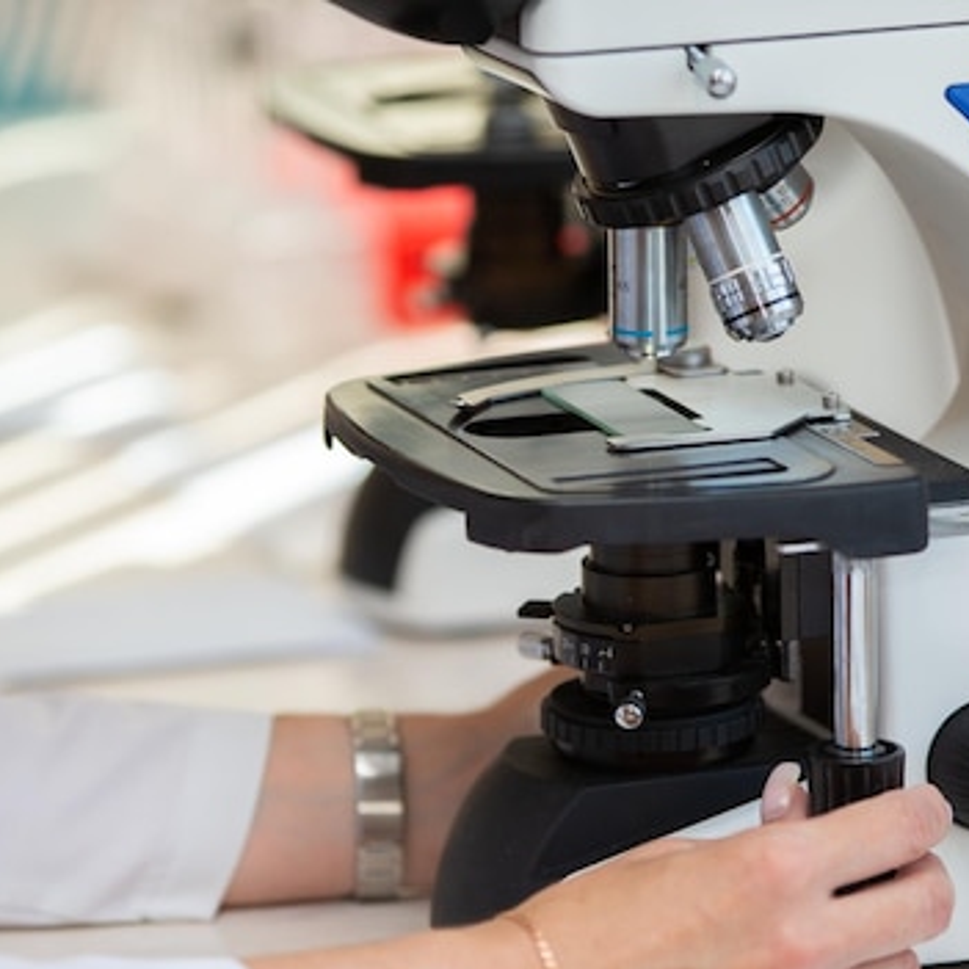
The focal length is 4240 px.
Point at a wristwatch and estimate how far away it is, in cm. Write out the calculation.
Pixel: (376, 807)
Edge pixels: (374, 710), (379, 898)
Size in the image = sqrt((379 - 374)^2 + (898 - 710)^2) = 188 px
Physical size: about 5.6 cm
Distance = focal length * physical size / size in the image = 4240 * 5.6 / 188 = 126.3 cm
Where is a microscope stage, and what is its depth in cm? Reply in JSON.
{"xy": [641, 456], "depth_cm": 114.7}
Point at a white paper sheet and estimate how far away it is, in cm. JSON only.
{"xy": [144, 630], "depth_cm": 151.7}
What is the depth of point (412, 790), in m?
1.28
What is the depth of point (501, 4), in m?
1.11
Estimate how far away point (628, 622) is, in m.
1.17
